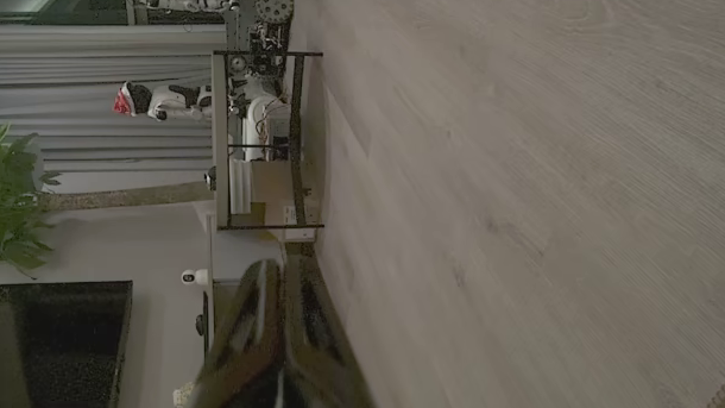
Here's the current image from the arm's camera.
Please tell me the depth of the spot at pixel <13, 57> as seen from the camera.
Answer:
roughly 11.1 feet
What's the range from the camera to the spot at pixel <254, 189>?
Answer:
roughly 8.3 feet
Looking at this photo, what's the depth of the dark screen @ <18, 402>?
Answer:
roughly 7.4 feet
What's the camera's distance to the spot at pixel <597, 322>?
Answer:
roughly 2.7 feet
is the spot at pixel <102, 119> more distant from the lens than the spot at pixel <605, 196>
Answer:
yes
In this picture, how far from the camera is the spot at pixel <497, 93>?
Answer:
roughly 3.4 feet
